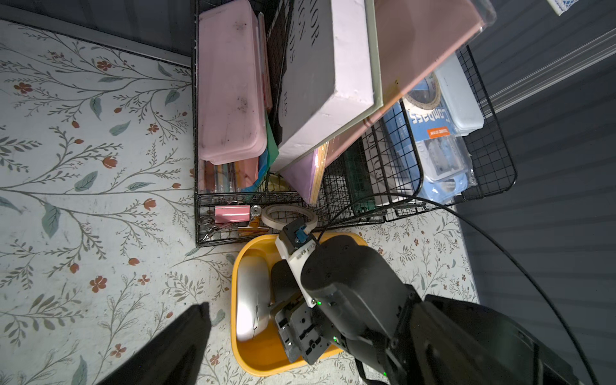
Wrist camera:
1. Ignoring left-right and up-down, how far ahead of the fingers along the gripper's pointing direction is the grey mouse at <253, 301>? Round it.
15 centimetres
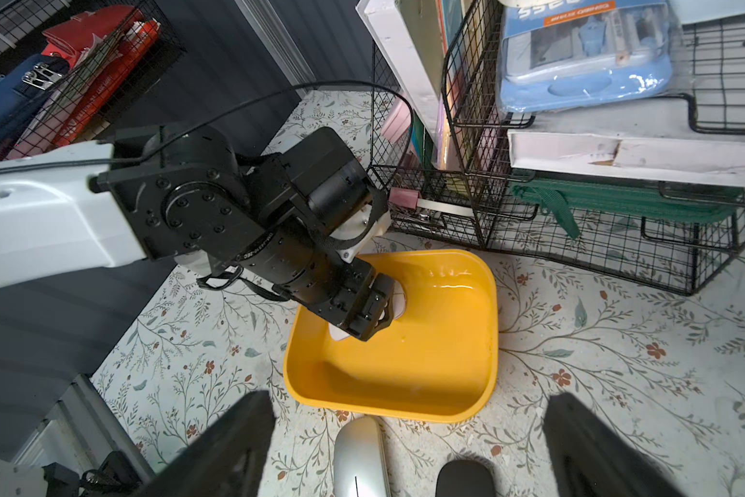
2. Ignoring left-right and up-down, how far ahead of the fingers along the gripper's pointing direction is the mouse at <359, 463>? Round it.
14 centimetres
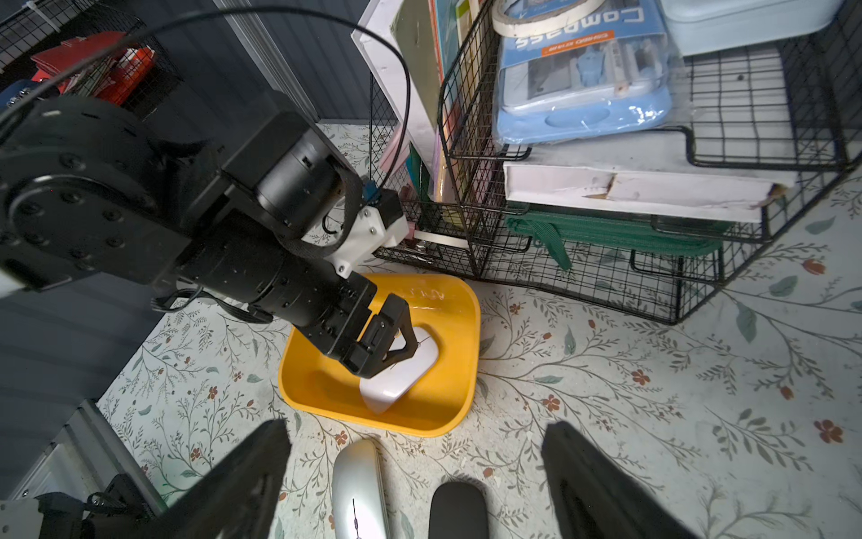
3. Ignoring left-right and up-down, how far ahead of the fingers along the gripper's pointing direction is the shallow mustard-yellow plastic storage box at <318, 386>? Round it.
21 centimetres
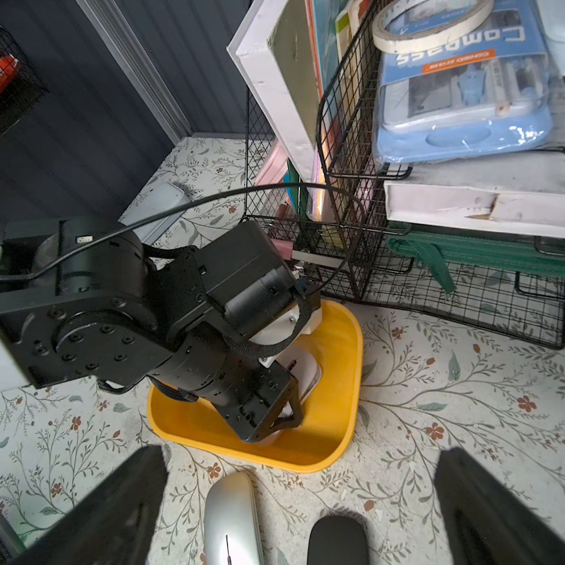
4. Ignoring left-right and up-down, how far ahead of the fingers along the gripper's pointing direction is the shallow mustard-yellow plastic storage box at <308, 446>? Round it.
16 centimetres
